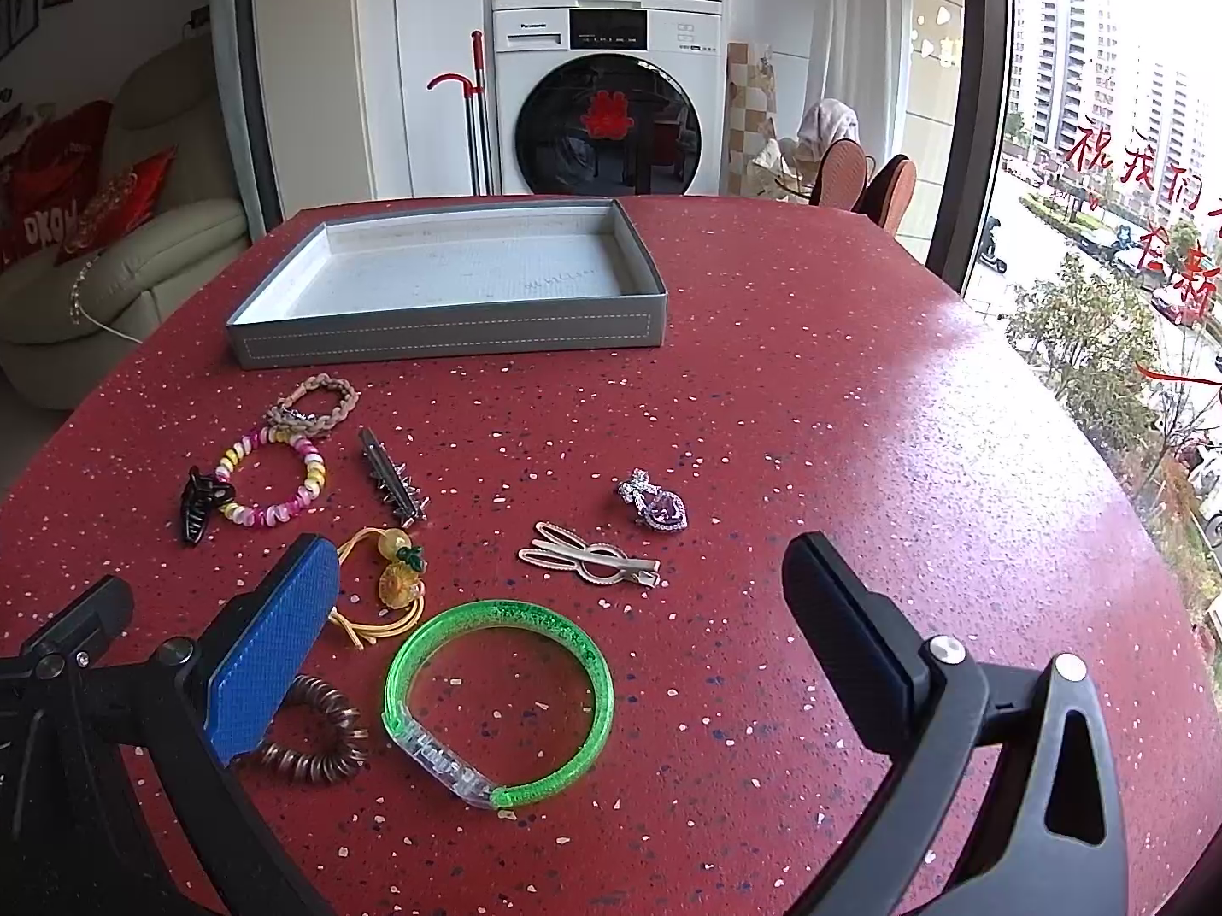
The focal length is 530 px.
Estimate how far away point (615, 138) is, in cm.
127.7
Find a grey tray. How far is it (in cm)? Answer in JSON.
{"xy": [475, 277], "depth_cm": 41.0}
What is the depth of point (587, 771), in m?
0.135
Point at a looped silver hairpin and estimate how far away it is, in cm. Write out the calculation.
Position in the image: (561, 551)
Edges: (532, 540), (658, 582)
Size in pixels = √((658 - 532)² + (582 - 540)²) = 133 px
Physical size ≈ 5.4 cm
Depth = focal length · physical size / size in pixels = 530 · 5.4 / 133 = 21.5 cm
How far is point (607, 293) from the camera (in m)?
0.383
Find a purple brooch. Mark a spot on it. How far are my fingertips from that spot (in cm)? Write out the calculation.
Where the fingertips would meet: at (562, 533), depth ≈ 12.9 cm
Purple brooch: at (660, 508), depth ≈ 21.6 cm
Forward = object depth - fingertip depth = 21.6 - 12.9 = 8.7 cm
Right of the fingertips ≈ 4.2 cm
Down from the fingertips ≈ 1.4 cm
Distance = √(forward² + right² + down²) = √(8.7² + 4.2² + 1.4²) = 9.8 cm
